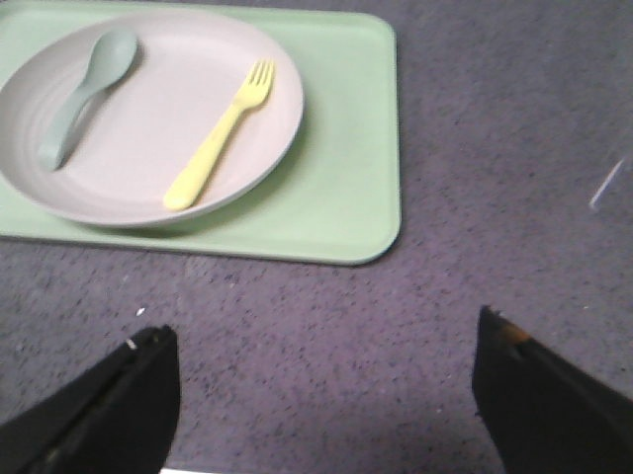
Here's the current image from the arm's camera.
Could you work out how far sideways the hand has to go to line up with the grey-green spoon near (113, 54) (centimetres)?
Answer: 17.3 centimetres left
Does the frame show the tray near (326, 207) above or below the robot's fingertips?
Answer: Above
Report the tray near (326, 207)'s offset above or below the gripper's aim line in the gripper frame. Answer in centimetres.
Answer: 3.7 centimetres down
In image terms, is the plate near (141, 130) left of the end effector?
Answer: Yes
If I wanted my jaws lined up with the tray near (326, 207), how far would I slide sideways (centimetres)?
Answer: 0.5 centimetres right
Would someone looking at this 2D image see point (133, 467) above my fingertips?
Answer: No
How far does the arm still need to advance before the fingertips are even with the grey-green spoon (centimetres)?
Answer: 33.4 centimetres
